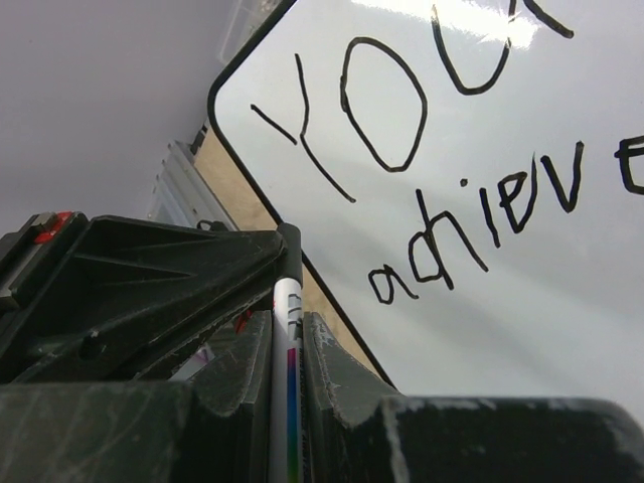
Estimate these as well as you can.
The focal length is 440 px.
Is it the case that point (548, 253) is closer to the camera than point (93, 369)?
No.
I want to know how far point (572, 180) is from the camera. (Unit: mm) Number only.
193
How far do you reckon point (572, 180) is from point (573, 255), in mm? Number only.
36
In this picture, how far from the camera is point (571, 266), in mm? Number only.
209
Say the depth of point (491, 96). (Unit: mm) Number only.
194
